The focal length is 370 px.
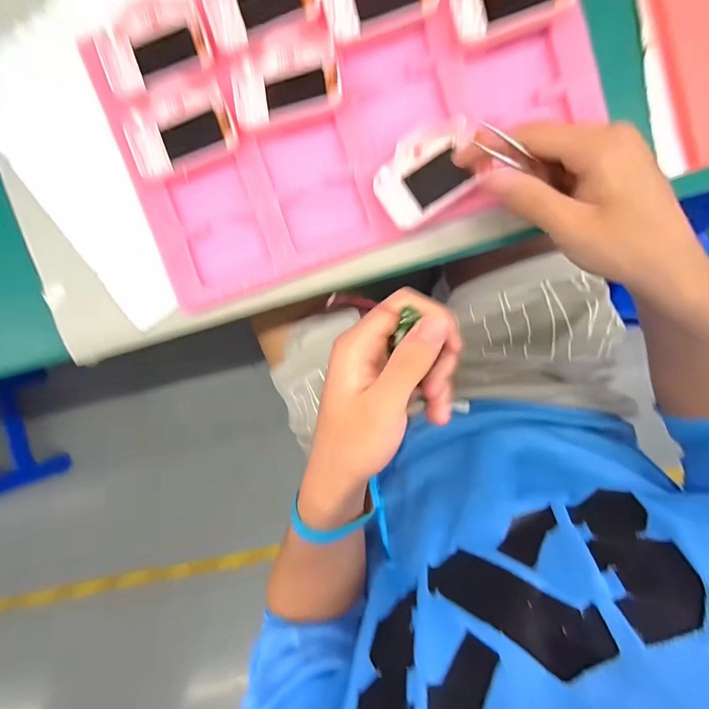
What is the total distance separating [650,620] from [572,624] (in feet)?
0.115

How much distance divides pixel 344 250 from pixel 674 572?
0.289m

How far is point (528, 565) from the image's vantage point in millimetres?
235

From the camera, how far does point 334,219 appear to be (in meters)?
0.307

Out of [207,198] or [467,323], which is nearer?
[207,198]

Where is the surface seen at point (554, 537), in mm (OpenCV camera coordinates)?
(131, 120, 245)

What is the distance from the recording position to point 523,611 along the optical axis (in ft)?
0.704

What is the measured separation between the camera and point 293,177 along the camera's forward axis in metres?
0.305

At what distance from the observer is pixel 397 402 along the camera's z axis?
20.9 centimetres

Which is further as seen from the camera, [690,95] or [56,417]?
[56,417]

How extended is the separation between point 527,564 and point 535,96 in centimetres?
33.6

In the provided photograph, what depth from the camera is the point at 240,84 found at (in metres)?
0.290

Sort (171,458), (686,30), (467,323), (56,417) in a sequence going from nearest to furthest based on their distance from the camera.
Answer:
(686,30) < (467,323) < (56,417) < (171,458)

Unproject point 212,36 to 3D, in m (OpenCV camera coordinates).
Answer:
(-0.107, -0.239, 0.281)

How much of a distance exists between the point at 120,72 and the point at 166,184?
0.090 metres

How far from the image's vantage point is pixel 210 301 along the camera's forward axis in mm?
321

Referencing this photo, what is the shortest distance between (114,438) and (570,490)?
4.380 ft

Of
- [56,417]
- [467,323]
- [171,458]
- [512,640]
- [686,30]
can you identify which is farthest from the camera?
[171,458]

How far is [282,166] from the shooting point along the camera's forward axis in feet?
0.999

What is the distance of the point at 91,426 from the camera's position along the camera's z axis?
1161mm

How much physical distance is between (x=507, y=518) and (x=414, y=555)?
0.085 metres

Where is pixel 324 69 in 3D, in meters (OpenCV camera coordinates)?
(-0.023, -0.218, 0.286)

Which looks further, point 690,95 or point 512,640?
point 690,95
